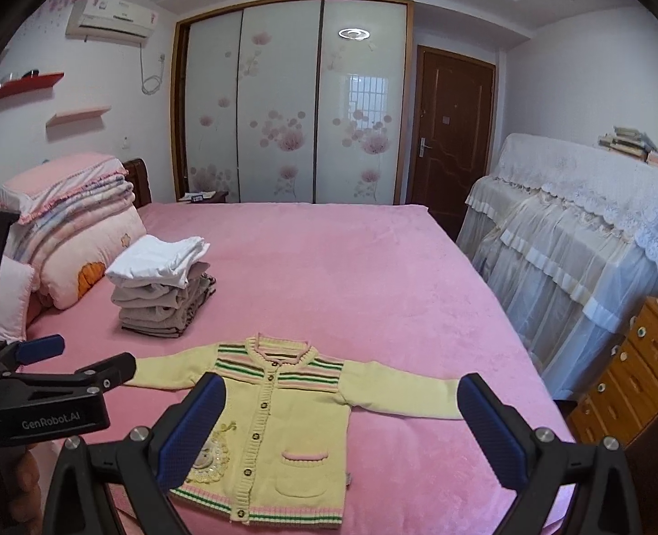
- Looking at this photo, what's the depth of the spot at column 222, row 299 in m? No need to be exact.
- Roughly 0.8m
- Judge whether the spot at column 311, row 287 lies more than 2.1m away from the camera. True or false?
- False
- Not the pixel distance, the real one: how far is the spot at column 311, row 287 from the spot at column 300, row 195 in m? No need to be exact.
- Roughly 1.7m
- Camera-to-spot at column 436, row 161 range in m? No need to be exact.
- Roughly 2.7m
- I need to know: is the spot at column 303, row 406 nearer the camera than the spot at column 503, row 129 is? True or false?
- True
